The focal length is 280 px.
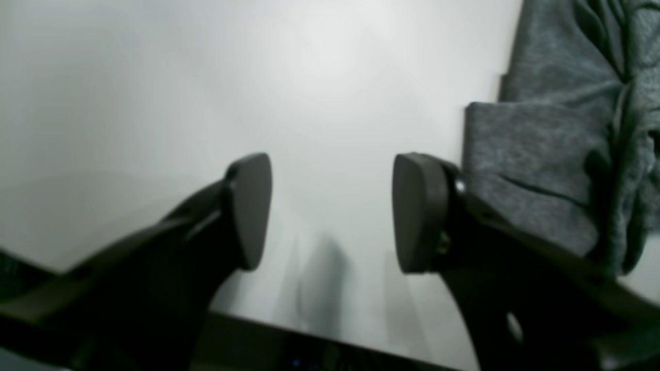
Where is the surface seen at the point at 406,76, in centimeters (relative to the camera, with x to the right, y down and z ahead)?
(4.2, -6.7, 16.7)

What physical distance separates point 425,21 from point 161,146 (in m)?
0.167

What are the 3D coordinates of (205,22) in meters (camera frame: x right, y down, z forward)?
(-0.068, -0.087, 0.146)

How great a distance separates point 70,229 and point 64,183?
2.3 centimetres

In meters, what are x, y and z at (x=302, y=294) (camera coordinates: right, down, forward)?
(-0.018, 0.059, 0.155)

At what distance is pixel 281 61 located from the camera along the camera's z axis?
0.153 meters

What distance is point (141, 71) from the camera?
0.462 feet

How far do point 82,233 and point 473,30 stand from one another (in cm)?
24.9

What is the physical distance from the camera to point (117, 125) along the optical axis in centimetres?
14.0

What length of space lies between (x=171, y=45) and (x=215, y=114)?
0.133ft

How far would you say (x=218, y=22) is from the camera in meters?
0.147

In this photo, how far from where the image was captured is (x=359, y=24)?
6.35 inches

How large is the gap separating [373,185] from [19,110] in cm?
17.9

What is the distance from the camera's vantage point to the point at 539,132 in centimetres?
17.6

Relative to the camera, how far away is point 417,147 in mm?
167

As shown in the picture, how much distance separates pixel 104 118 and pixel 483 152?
0.209 metres

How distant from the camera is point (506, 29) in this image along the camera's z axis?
0.181 meters

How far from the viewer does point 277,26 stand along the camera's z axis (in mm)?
153
